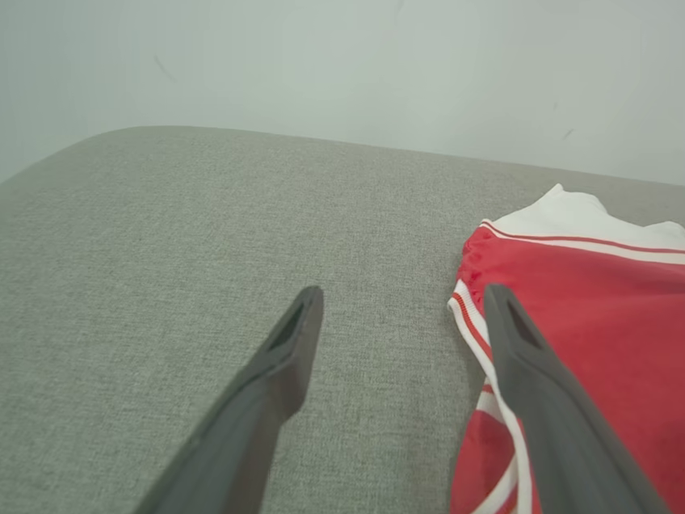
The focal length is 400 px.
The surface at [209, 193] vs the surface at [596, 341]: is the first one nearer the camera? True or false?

false

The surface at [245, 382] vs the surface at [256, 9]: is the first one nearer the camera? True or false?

true

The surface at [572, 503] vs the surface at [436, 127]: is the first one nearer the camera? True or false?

true

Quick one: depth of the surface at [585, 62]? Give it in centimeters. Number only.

50.3

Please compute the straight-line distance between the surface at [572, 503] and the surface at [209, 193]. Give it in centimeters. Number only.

30.6

